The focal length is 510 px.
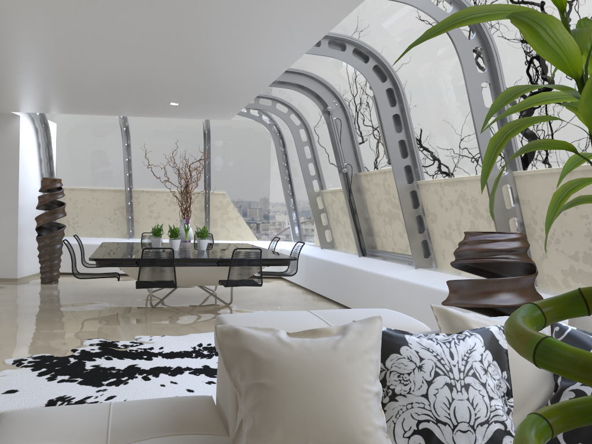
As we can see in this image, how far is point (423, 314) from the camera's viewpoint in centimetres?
527

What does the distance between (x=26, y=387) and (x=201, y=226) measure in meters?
6.92

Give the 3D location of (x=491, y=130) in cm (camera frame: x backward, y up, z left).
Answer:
(-459, 81, -175)

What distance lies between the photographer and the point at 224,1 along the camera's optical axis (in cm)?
384

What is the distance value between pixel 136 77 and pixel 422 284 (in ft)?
13.4

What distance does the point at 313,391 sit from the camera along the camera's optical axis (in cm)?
160

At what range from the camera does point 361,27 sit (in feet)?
17.1

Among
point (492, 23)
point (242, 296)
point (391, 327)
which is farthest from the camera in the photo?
point (242, 296)

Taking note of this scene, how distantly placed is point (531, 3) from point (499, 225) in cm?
175

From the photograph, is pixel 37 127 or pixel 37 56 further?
pixel 37 127

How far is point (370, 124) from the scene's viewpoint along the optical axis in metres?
6.67

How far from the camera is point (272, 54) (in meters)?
5.08

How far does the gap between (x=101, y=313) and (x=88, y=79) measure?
2.91 metres

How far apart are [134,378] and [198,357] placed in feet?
2.37

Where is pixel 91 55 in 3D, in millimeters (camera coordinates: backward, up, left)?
(-5286, 1720, 2107)

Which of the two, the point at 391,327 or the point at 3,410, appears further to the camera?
the point at 3,410

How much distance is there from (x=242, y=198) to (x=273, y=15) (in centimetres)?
658

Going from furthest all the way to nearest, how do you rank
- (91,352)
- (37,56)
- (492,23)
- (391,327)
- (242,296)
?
(242,296)
(37,56)
(91,352)
(492,23)
(391,327)

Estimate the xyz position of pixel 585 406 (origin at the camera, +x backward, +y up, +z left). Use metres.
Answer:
(-0.37, -0.13, -0.21)

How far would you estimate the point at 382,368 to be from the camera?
5.98ft

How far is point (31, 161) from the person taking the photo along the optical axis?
9.42 m

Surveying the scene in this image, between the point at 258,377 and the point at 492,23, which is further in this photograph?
the point at 492,23

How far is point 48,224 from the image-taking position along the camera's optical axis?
9.04 m
